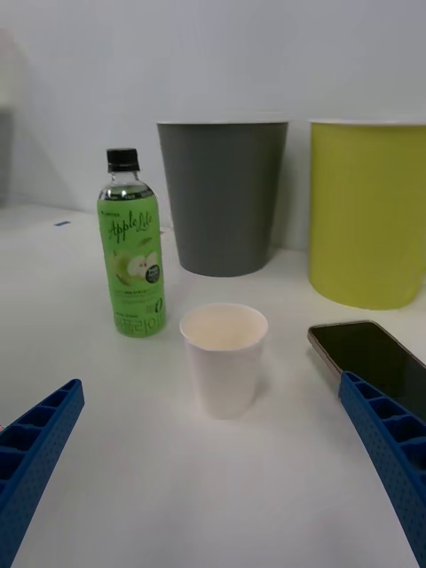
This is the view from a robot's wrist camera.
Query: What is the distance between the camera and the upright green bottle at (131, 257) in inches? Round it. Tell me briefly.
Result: About 14 in from the camera.
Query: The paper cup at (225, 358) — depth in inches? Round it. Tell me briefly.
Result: Estimated at 10 in.
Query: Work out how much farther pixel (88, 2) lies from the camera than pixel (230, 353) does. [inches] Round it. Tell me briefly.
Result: Close to 17 in.
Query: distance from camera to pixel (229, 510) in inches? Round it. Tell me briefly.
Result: The camera is 9 in from pixel (229, 510).
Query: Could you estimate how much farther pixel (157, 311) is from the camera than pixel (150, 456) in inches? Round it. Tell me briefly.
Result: About 5 in.
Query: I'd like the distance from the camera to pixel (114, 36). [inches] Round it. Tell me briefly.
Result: Pixel (114, 36) sits about 27 in away.
